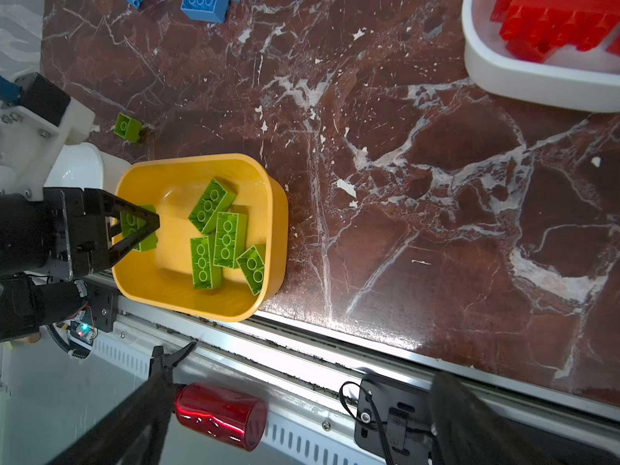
### How far from the camera would you say point (407, 317) is, in centimetres?
26.8 cm

### what is distance between point (429, 29) and point (508, 19)
Report lengths in centimetres.
8.1 cm

### is point (429, 29) behind point (194, 271) depth-wise
Yes or no?
no

### Estimate how far point (179, 441) lies from point (162, 64) in the physical scene. Report lengths in centimetres.
53.4 cm

### Estimate, in the real 3D scene, the distance from point (407, 317) to point (185, 218). Report lengths in centimetres.
31.5 cm

